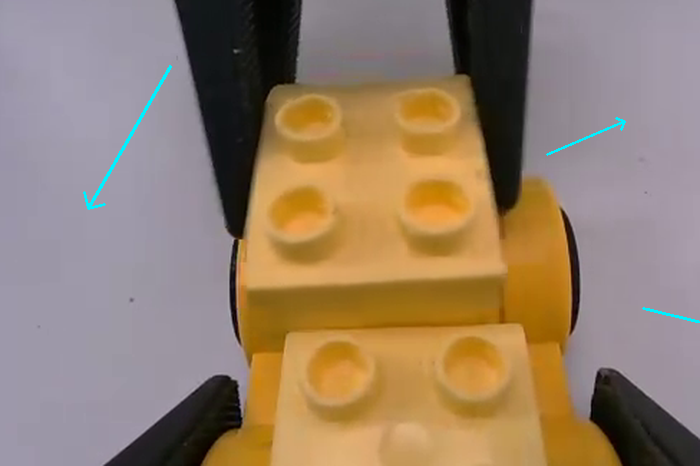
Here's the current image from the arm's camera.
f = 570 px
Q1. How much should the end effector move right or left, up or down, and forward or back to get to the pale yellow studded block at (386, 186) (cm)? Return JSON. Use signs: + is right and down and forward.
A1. {"right_cm": -0.4, "down_cm": -3.9, "forward_cm": 0.4}

